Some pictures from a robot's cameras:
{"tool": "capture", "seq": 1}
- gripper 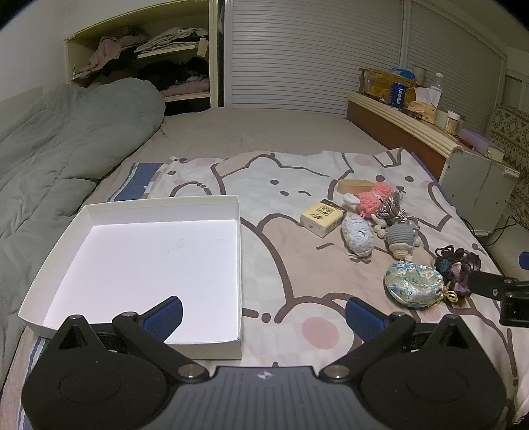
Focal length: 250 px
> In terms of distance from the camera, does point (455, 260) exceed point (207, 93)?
Nope
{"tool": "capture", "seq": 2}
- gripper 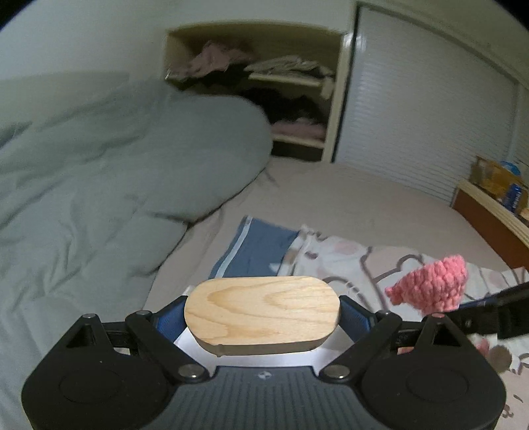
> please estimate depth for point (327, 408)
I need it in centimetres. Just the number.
4.4
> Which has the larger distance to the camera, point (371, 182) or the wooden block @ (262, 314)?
point (371, 182)
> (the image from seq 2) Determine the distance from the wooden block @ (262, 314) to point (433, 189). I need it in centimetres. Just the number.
117.1
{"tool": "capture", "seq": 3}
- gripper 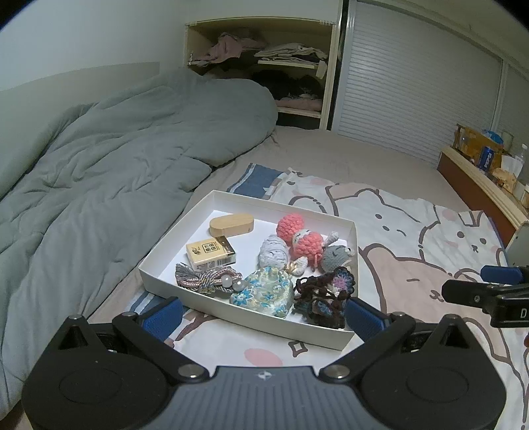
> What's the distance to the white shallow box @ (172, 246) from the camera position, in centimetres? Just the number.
41.3
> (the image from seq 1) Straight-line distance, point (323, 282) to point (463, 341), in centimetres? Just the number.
27.8
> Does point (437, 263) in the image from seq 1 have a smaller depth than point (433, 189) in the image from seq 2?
Yep
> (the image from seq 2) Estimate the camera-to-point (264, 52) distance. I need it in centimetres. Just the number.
103.8
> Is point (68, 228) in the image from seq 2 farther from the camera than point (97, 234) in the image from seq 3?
Nope
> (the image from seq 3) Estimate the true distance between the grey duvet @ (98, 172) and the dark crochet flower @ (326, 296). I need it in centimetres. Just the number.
55.7
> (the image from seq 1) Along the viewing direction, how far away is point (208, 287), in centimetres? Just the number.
32.6
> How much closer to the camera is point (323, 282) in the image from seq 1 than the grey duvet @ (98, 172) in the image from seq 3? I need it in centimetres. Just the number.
13.9
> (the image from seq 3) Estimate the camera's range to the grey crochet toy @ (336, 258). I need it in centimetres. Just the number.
39.3
